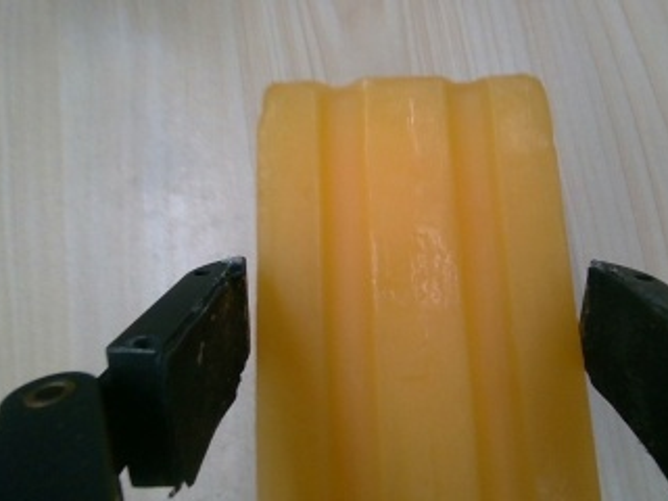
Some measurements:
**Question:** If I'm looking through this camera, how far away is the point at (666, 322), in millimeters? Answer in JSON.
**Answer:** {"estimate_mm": 68}

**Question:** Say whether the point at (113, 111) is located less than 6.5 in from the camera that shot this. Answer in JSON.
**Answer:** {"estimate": false}

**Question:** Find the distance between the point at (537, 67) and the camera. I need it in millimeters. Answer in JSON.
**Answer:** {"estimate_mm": 200}

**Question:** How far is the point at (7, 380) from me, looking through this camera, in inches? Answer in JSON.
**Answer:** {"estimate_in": 7.6}

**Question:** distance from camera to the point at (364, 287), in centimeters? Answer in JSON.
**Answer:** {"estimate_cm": 10.0}

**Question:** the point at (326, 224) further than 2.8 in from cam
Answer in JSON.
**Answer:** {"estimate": true}

